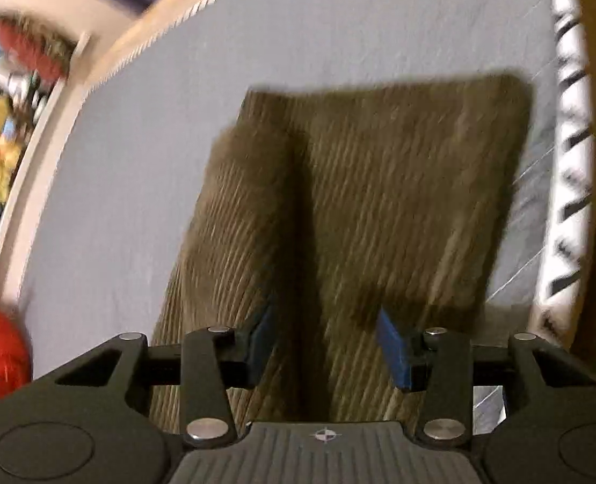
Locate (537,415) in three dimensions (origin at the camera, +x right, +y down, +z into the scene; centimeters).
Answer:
(3.9, 3.0, 5.4)

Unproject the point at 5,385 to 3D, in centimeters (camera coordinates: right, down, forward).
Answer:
(-68.4, 34.1, 70.4)

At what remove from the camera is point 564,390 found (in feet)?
0.192

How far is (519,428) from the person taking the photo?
52 mm

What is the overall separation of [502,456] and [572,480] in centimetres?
1.2

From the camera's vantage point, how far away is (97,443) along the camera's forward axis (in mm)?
51

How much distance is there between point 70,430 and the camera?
53 mm

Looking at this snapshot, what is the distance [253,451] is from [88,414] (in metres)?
0.030

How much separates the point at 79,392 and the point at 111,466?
22 mm

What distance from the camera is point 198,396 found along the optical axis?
6.9 centimetres

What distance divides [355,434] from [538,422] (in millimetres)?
31

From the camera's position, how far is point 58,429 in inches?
2.06

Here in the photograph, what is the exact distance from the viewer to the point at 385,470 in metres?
0.049

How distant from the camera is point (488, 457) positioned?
48mm

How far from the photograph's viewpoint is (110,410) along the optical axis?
0.060m

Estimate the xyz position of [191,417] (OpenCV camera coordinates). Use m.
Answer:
(-0.018, 0.030, 0.062)
